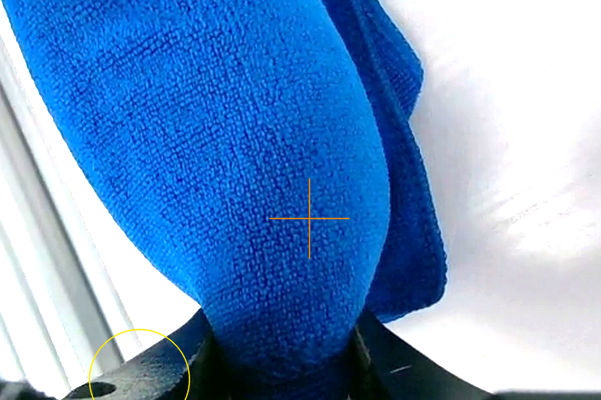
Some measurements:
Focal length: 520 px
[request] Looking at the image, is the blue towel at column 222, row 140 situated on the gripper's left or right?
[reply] left
